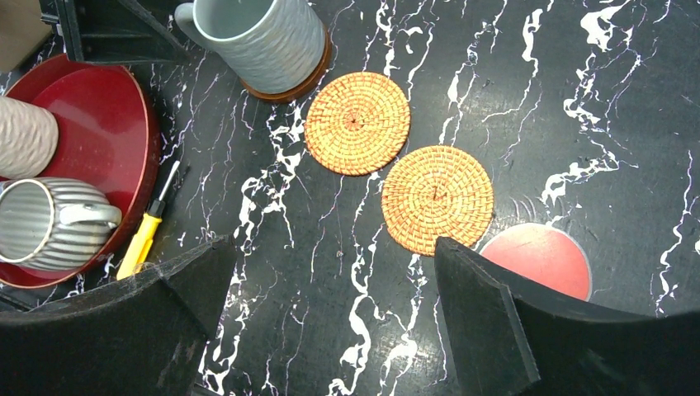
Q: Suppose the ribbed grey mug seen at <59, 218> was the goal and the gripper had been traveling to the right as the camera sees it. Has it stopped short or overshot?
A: Overshot.
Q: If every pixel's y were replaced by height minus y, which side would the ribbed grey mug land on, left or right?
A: Left.
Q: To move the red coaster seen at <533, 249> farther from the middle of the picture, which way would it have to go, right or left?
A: Right.
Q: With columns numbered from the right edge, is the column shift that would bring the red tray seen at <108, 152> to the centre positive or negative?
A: Negative.
